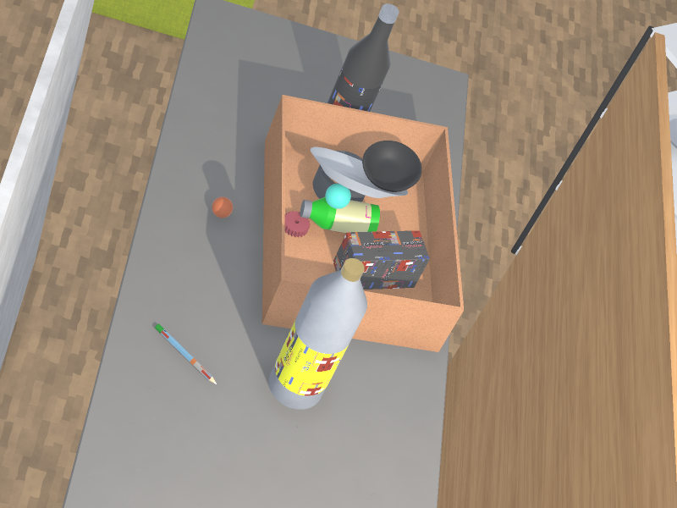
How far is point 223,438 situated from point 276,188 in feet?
1.485

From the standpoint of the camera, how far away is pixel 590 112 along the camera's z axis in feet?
14.483

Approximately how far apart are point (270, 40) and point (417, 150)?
1.230 feet

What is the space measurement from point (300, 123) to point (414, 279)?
0.345m

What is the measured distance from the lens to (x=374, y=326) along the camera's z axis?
2.412 metres

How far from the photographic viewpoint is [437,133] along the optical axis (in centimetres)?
263.8

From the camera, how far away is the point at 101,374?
2.255 meters

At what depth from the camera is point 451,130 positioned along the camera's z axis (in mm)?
2809

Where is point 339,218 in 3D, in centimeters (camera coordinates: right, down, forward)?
(0.2, -5.9, 252.5)

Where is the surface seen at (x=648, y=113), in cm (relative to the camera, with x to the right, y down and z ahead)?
(56.3, -25.6, 272.1)

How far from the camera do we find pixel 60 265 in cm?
351.7

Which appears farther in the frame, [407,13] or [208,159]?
[407,13]

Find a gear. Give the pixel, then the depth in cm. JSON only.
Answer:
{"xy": [296, 224], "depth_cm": 253.1}

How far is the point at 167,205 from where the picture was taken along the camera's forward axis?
2497 mm

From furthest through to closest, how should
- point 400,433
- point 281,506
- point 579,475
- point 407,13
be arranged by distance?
1. point 407,13
2. point 579,475
3. point 400,433
4. point 281,506

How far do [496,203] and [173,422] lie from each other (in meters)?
1.984

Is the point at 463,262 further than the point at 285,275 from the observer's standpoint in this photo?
Yes

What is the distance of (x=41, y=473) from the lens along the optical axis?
3171mm
